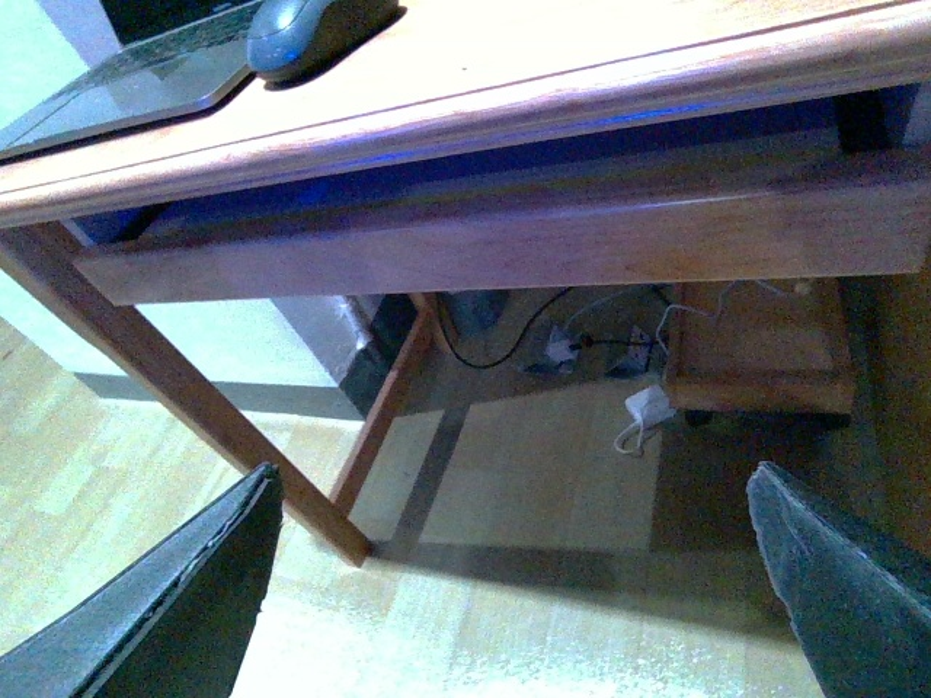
**Question:** What offset, measured in the gripper's frame, separates the fingertips from the mouse @ [313, 29]? I need it in centimetres. A rough figure will do. Count right and up and forward as positive.
**Answer:** [-9, 7, 27]

